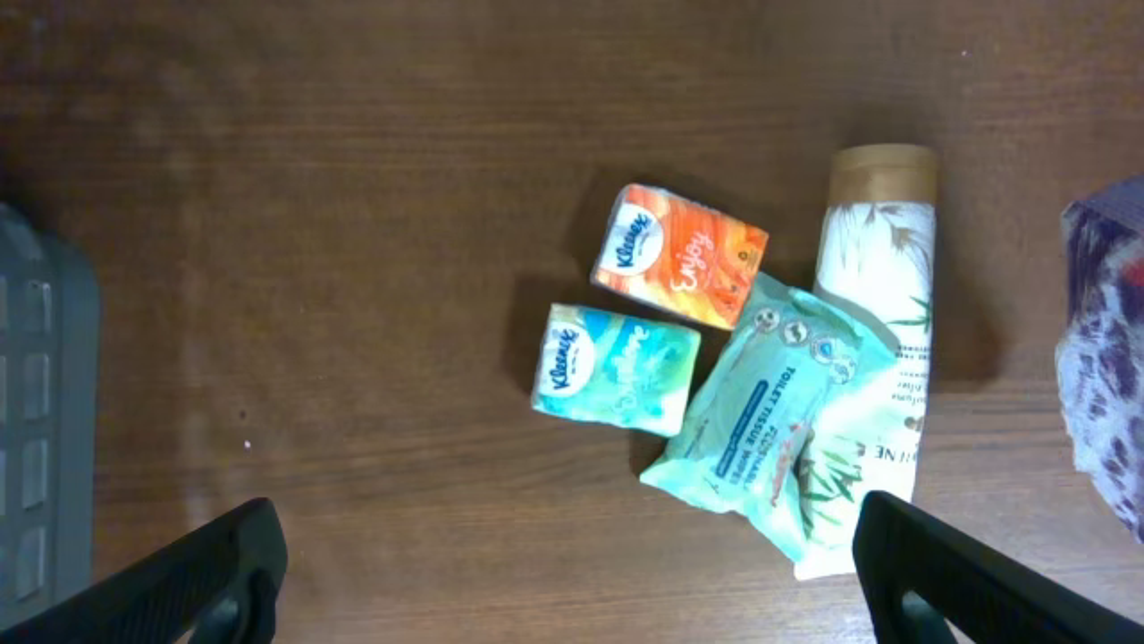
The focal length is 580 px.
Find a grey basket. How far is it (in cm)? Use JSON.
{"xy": [49, 292], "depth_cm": 25.6}
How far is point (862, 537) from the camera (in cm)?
9.2
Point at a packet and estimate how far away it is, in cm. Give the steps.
Pixel: (681, 256)
Edge pixels: (608, 230), (751, 279)
Apparent size = √((751 − 608)² + (279 − 230)²) = 151 px
Real size ≈ 7.5 cm
Distance = focal length × real size ÷ apparent size = 580 × 7.5 ÷ 151 = 28.8 cm
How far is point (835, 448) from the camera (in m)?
0.273
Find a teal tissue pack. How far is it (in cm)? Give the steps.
Pixel: (805, 355)
Edge pixels: (723, 511), (829, 307)
Apparent size = √((829 − 723)² + (511 − 307)²) = 230 px
Real size ≈ 11.1 cm
Distance = focal length × real size ÷ apparent size = 580 × 11.1 ÷ 230 = 28.0 cm
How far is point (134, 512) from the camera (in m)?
0.288
